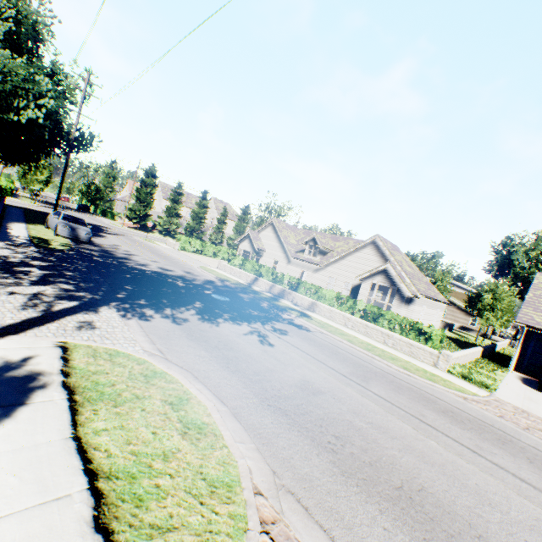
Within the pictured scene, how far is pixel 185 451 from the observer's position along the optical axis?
12.2 ft

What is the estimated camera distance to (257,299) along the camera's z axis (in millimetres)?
17359

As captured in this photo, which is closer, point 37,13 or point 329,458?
point 329,458

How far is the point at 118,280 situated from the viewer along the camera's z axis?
11.7 metres

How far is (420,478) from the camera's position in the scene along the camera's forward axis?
478cm

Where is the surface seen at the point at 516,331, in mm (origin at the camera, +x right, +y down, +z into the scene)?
(44075, 10886, 48719)

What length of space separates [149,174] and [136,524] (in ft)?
174

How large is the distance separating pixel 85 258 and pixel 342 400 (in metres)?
14.0

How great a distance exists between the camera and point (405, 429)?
632 cm

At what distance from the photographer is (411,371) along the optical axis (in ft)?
36.3

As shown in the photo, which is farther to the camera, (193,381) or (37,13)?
(37,13)

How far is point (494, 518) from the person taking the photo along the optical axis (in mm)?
4336

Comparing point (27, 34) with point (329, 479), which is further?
point (27, 34)

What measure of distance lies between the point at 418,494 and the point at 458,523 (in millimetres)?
548

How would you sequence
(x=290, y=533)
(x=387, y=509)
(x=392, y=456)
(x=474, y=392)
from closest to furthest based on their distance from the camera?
(x=290, y=533) < (x=387, y=509) < (x=392, y=456) < (x=474, y=392)

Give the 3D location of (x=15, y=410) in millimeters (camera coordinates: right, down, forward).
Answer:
(-3355, 1830, 3561)

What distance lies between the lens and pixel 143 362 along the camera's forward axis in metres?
5.63

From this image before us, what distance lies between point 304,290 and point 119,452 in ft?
56.2

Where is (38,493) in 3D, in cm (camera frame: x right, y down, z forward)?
(-230, 220, 269)

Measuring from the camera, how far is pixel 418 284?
24.5m

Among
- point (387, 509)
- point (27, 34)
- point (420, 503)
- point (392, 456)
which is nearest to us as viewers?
point (387, 509)

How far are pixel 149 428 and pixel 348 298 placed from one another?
15865mm

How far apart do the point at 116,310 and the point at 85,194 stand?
221 feet
